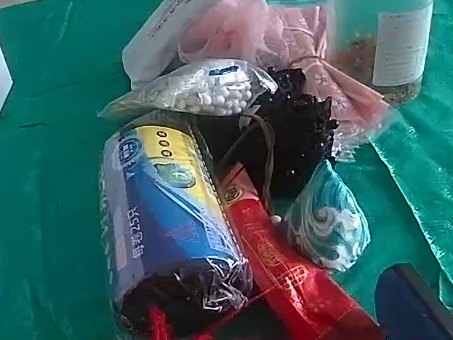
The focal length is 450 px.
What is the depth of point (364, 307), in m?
0.20
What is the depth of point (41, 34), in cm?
51.7
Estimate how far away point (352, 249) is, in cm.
20.1
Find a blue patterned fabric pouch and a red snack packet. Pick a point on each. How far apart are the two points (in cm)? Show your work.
Blue patterned fabric pouch: pixel (324, 223), depth ≈ 20.7 cm
Red snack packet: pixel (316, 311), depth ≈ 18.1 cm
Offset across the image ≈ 3.7 cm
Depth offset = 20.7 − 18.1 = 2.6 cm
Distance = √(offset across the image² + depth offset²) = √(3.7² + 2.6²) = 4.5 cm
